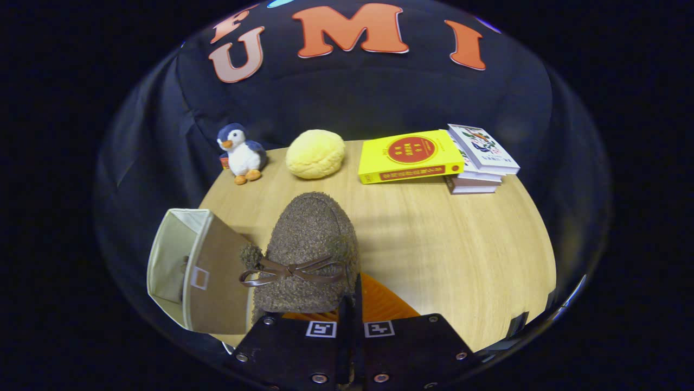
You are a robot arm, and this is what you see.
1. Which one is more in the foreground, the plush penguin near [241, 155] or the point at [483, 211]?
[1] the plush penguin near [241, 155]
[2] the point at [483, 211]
2
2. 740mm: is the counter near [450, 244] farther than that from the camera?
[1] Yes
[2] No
2
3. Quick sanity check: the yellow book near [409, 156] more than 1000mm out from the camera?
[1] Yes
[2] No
2
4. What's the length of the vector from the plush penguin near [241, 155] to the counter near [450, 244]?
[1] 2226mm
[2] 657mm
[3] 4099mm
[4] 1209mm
2
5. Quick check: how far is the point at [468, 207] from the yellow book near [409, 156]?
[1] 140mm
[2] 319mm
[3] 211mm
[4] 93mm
3
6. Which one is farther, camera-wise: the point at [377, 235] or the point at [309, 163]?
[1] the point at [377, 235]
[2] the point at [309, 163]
2
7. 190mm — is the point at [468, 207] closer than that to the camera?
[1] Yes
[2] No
2
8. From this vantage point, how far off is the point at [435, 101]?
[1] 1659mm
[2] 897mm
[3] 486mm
3
